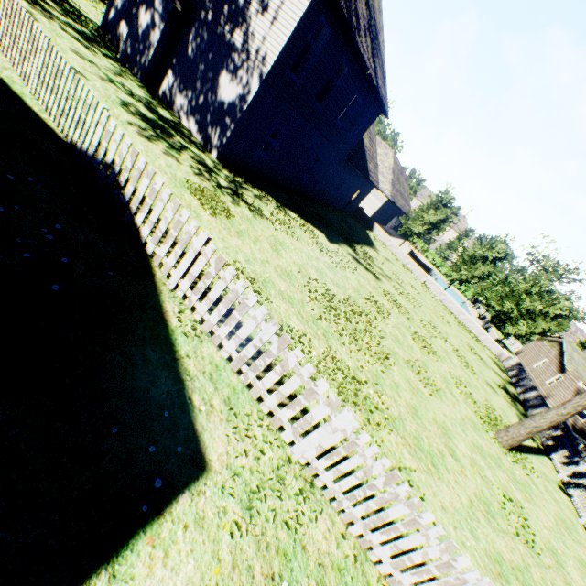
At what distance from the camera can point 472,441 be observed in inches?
380

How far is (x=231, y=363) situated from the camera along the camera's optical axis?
488 centimetres

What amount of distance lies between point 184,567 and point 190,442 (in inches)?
46.0

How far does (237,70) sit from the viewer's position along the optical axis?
11.4 m

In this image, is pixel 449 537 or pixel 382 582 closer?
pixel 382 582

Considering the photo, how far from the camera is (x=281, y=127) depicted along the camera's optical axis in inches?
535

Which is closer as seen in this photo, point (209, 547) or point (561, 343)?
point (209, 547)

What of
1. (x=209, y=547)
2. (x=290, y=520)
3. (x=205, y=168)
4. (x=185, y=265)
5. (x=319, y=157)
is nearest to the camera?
(x=209, y=547)

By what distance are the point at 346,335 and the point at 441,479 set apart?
4112mm

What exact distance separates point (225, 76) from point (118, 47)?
23.6 feet

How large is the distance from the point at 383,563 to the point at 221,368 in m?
3.58

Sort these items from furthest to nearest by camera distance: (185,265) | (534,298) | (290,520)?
(534,298)
(185,265)
(290,520)

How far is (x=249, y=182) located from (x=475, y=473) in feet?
43.6

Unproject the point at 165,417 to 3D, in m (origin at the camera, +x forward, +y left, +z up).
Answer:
(3.68, 1.60, -1.57)

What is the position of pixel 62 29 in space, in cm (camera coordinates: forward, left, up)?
(1111, 873, 998)

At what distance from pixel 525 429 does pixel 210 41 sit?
19387mm

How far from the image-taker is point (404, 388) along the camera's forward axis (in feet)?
29.5

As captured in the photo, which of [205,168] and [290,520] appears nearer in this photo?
[290,520]

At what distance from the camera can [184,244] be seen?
5.04 meters

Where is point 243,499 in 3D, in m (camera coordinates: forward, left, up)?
(3.62, 0.62, -2.55)

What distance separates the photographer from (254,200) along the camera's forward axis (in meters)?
11.9

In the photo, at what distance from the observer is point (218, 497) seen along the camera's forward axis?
345 centimetres

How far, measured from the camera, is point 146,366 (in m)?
3.99
